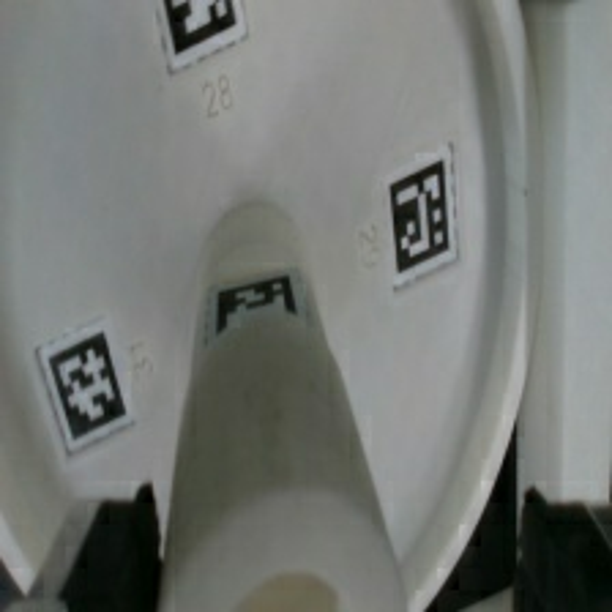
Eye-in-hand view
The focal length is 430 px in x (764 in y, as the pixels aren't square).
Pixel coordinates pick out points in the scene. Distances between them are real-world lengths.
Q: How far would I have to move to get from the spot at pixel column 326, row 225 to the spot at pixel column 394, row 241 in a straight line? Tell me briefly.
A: Roughly 26 mm.
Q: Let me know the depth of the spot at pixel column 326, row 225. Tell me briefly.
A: It's 154 mm away.
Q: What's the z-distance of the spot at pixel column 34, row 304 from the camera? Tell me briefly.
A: The depth is 145 mm.
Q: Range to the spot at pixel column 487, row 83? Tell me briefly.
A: Looks like 148 mm.
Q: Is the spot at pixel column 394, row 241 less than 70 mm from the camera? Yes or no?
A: No.
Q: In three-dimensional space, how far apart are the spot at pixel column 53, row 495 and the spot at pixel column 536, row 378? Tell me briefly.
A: I get 182 mm.
